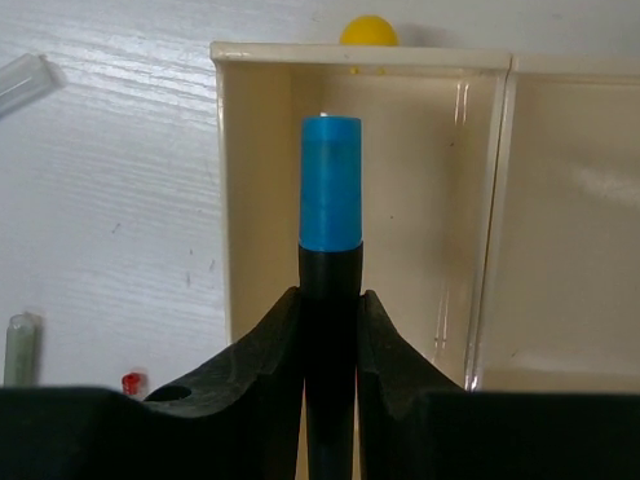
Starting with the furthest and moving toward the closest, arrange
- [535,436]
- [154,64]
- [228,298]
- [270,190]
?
1. [154,64]
2. [270,190]
3. [228,298]
4. [535,436]

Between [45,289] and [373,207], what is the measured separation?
16.0 cm

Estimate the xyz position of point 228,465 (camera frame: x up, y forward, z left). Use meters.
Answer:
(-0.025, 0.057, 0.010)

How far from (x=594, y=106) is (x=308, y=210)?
12.8cm

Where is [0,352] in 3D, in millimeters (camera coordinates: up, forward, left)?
(-56, 262, 159)

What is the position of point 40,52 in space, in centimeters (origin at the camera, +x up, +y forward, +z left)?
(7.7, 21.2, 11.4)

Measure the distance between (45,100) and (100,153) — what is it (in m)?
0.030

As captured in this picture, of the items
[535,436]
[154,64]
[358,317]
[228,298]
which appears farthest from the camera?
[154,64]

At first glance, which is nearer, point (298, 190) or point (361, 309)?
point (361, 309)

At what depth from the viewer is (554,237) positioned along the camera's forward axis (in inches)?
7.83

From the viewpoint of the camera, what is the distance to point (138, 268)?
23.5 cm

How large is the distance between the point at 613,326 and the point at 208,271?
176 mm

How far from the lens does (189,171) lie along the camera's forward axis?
0.713 ft

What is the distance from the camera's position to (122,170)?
0.222 m

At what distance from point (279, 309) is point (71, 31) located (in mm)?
158

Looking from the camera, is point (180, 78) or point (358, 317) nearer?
point (358, 317)

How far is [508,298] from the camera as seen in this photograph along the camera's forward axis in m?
0.209

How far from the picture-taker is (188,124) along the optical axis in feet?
0.693

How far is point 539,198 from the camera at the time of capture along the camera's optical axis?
7.68 inches

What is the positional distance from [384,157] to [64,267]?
15.6 cm

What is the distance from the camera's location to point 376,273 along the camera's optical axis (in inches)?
8.46

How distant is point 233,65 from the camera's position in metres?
0.134

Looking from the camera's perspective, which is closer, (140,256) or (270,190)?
(270,190)
